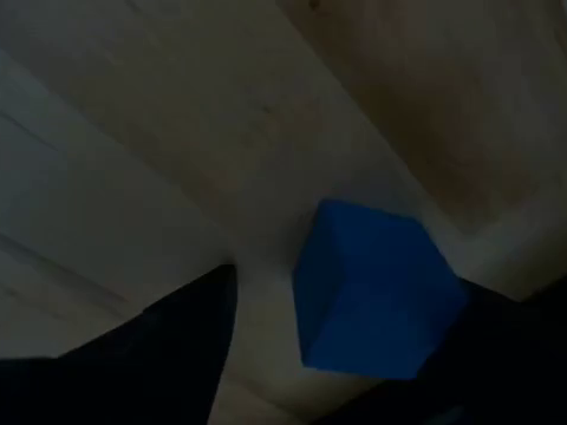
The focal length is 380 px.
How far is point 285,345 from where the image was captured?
0.134m

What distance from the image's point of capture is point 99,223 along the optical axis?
0.104m

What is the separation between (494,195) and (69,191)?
113 mm

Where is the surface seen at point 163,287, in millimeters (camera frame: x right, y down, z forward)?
(-36, 23, 117)

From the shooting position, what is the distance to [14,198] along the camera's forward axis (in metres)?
0.099

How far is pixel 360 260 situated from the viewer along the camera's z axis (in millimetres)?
86

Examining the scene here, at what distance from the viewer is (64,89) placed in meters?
0.085

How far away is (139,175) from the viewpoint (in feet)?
0.318

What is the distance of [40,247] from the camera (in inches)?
4.22

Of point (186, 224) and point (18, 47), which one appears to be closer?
point (18, 47)

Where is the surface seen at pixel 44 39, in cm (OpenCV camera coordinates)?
(-4.8, -3.5, 7.9)

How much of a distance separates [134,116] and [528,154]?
0.325 feet

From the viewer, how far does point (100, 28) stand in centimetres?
7.9

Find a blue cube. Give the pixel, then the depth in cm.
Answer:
(378, 289), 8.2 cm

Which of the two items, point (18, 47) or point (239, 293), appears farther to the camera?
point (239, 293)

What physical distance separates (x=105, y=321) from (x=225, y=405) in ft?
0.200
